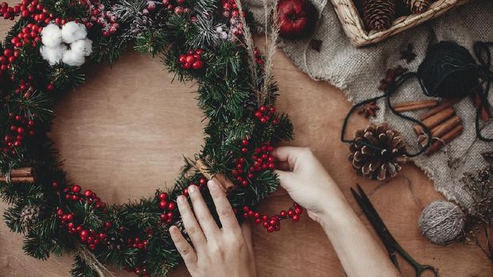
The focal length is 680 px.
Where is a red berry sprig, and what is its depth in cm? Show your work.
Pixel: (274, 218)
Edges: (243, 217), (302, 212)
Apparent size = √((302 - 243)² + (217 - 212)²) = 59 px
Physical size ≈ 7.9 cm
Depth = focal length · physical size / apparent size = 680 · 7.9 / 59 = 91.1 cm
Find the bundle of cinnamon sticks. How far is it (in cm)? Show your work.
Pixel: (435, 122)
Edges: (404, 102), (455, 137)
Apparent size = √((455 - 404)² + (137 - 102)²) = 62 px
Physical size ≈ 8.5 cm
Depth = focal length · physical size / apparent size = 680 · 8.5 / 62 = 93.2 cm
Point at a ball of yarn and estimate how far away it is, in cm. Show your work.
Pixel: (448, 71)
Edges: (425, 58), (476, 85)
Apparent size = √((476 - 425)² + (85 - 58)²) = 58 px
Physical size ≈ 7.8 cm
Depth = focal length · physical size / apparent size = 680 · 7.8 / 58 = 91.4 cm
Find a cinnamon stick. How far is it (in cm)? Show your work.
Pixel: (414, 105)
Edges: (394, 108), (437, 102)
Apparent size = √((437 - 394)² + (108 - 102)²) = 43 px
Physical size ≈ 6.1 cm
Depth = focal length · physical size / apparent size = 680 · 6.1 / 43 = 96.5 cm
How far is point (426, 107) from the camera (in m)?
0.940
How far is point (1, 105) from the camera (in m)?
0.880
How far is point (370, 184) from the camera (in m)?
0.946
